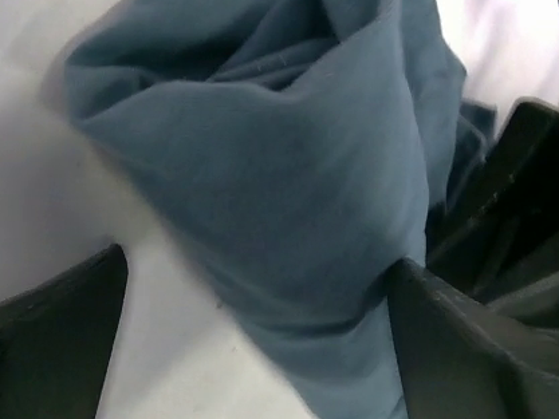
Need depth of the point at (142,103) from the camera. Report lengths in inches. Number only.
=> 4.5
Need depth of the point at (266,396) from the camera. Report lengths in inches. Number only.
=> 8.8
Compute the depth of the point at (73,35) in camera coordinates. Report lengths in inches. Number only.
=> 5.0
